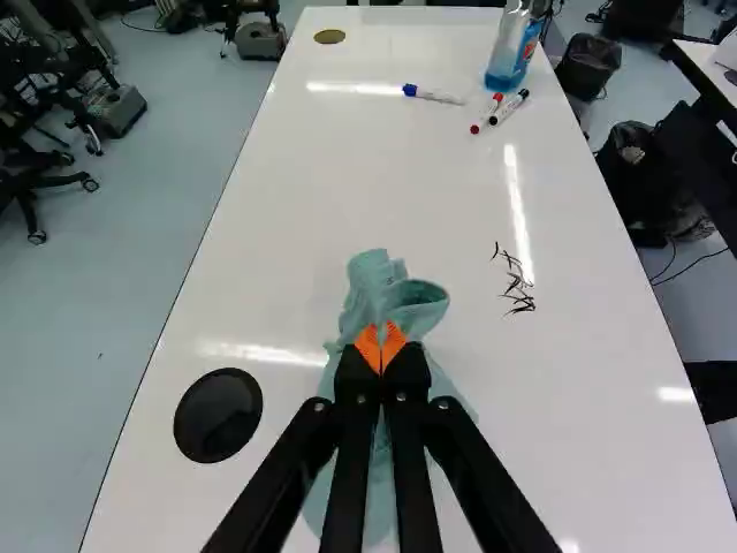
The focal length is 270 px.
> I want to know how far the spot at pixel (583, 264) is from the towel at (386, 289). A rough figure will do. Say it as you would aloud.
Thirty-one centimetres.
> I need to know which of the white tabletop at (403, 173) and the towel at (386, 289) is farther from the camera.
The white tabletop.
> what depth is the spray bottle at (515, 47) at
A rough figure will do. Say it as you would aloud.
Forty-eight centimetres.
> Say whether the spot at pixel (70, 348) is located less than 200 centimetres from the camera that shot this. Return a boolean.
True
